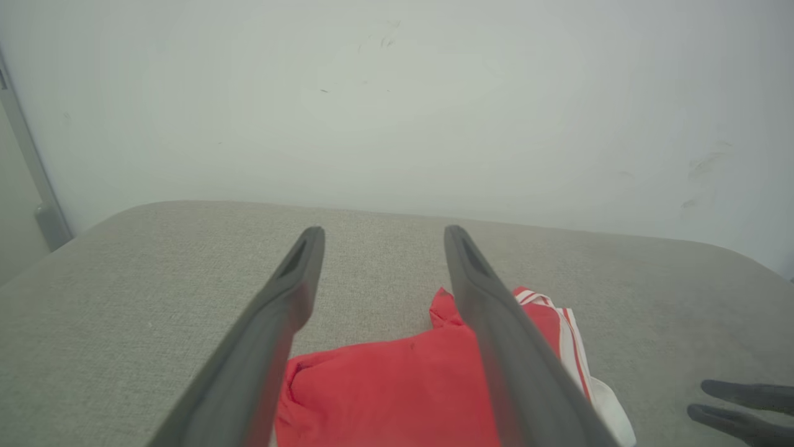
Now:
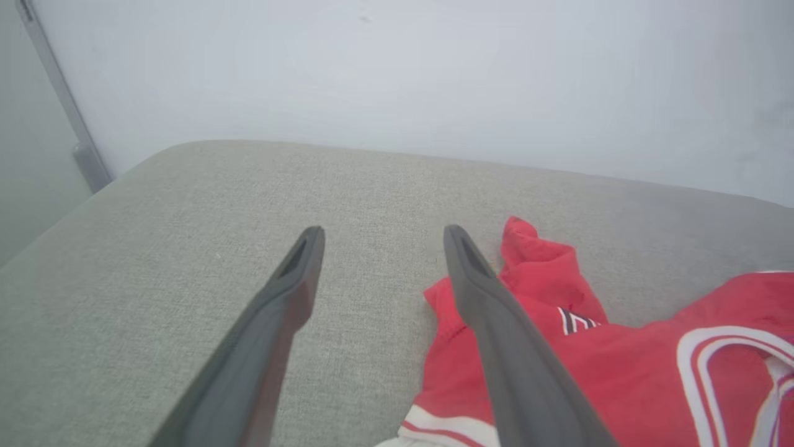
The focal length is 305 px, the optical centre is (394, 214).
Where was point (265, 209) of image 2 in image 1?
[208, 274]
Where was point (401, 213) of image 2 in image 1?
[344, 275]
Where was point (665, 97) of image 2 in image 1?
[604, 154]
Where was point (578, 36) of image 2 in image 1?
[517, 104]
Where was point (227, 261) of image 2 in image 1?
[159, 331]
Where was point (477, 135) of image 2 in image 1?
[435, 192]
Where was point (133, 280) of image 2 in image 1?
[61, 352]
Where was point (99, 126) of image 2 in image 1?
[65, 187]
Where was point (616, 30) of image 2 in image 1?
[551, 98]
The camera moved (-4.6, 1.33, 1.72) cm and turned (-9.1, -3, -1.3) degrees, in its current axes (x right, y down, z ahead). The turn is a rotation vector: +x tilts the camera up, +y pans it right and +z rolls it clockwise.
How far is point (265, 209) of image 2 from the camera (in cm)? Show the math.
In image 1: (208, 274)
Lens distortion: small
Without the rotation = (208, 274) rotated by (9.1, 3, 1.3) degrees = (231, 220)
Shift in x = 231 − 265 = -34 px
Pixels from centre = 231 − 394 = -163 px
Depth = (focal length × move right − pixels from centre × move ahead) ÷ shift = (305 × (-4.6) − (-163) × 1.72) ÷ (-34) = (-1403 − (-280.36)) ÷ (-34) = -1122.64 ÷ (-34) = 33.0 cm
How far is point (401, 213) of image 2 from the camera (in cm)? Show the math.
In image 1: (344, 275)
Lens distortion: small
Without the rotation = (344, 275) rotated by (9.1, 3, 1.3) degrees = (360, 225)
Shift in x = 360 − 401 = -41 px
Pixels from centre = 360 − 394 = -34 px
Depth = (focal length × move right − pixels from centre × move ahead) ÷ shift = (305 × (-4.6) − (-34) × 1.72) ÷ (-41) = (-1403 − (-58.48)) ÷ (-41) = -1344.52 ÷ (-41) = 32.8 cm
